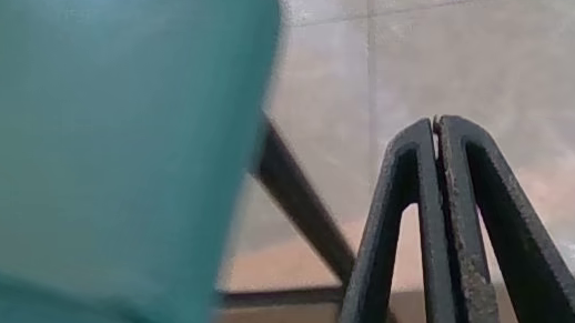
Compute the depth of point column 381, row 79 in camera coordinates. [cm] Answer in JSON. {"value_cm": 127.7}
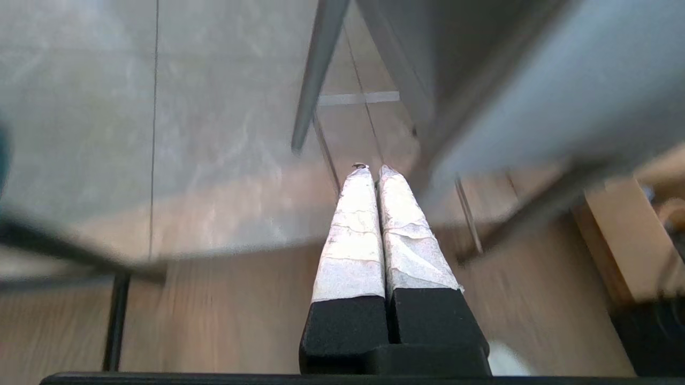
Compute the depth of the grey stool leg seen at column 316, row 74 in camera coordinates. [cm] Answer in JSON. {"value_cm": 70.0}
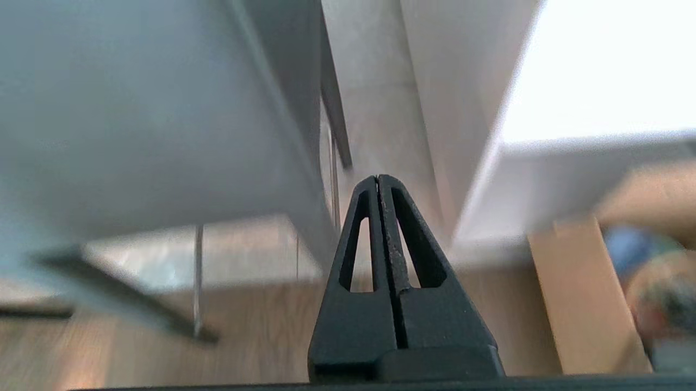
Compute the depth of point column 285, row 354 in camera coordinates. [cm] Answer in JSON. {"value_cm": 77.8}
